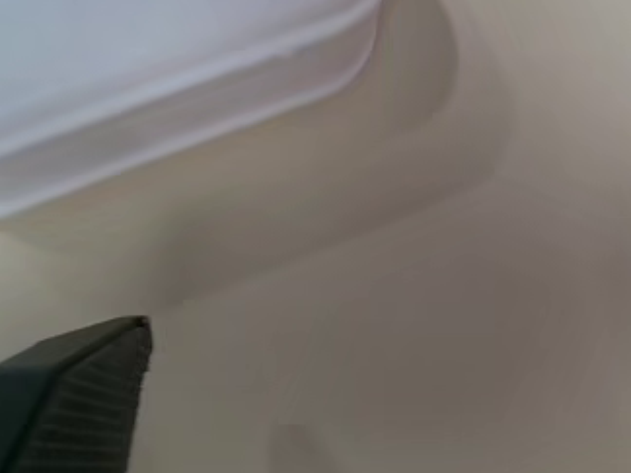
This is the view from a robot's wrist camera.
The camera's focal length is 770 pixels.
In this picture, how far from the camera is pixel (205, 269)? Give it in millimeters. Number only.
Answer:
129
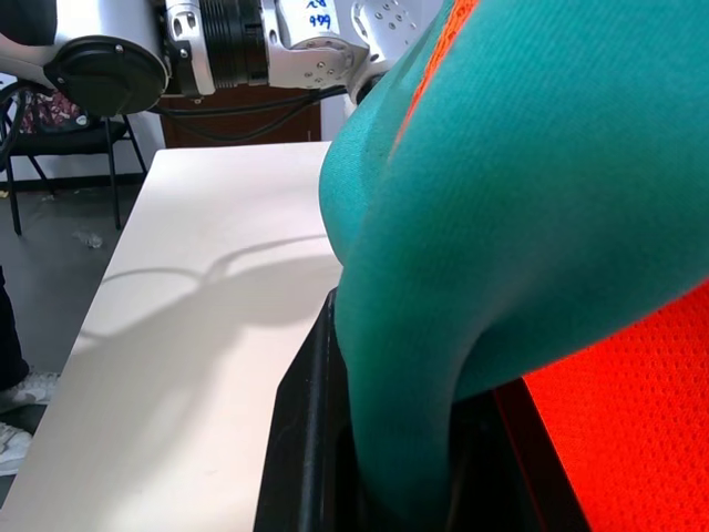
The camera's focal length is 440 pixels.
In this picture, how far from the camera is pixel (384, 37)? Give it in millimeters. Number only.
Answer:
295
